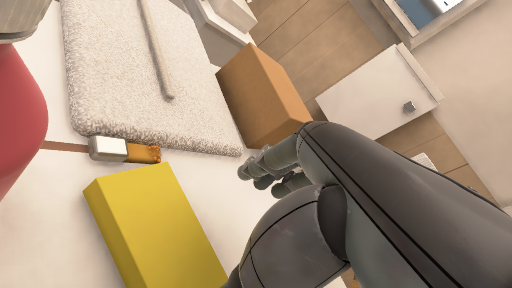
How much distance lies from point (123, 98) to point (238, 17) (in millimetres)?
1276

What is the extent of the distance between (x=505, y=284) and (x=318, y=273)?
5.0 centimetres

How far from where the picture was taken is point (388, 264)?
60 millimetres

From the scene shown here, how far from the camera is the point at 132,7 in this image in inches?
13.78

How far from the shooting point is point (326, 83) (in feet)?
5.970

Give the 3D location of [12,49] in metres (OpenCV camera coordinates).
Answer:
(-0.071, -0.028, 0.071)

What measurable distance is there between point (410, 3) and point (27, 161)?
6.022 feet

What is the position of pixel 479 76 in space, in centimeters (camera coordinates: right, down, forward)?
(130.6, -39.5, 141.3)

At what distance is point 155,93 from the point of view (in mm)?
290

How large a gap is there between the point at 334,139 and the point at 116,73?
0.814 feet

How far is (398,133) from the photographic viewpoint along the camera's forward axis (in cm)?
160.7

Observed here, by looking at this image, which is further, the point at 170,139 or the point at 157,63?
the point at 157,63

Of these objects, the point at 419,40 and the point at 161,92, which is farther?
the point at 419,40

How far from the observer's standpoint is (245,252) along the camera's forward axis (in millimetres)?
103

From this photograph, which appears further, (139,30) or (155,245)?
(139,30)

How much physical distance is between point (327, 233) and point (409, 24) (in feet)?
5.765

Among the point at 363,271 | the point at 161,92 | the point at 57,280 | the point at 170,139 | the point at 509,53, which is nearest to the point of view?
the point at 363,271

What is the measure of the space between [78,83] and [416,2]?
176.6 cm

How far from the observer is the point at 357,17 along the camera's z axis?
67.06 inches

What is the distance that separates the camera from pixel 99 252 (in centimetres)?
17.6

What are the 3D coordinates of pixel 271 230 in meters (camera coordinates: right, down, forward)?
(0.006, 0.033, 0.092)

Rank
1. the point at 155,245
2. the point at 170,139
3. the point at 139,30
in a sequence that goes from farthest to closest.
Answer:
the point at 139,30 → the point at 170,139 → the point at 155,245

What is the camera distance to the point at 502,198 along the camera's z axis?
138.3cm
